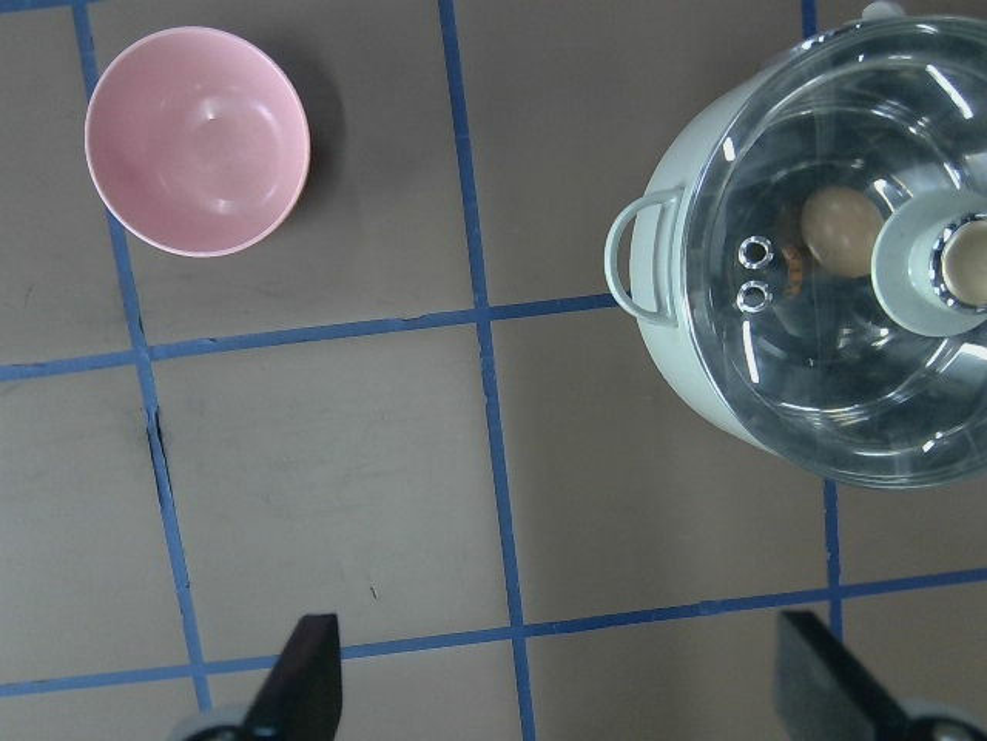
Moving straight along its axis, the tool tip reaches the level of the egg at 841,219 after 27.3 centimetres.
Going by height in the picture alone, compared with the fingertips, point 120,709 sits lower.
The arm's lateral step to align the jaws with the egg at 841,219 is 19.0 centimetres to the right.
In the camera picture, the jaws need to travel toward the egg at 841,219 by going up.
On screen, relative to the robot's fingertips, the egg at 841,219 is higher.
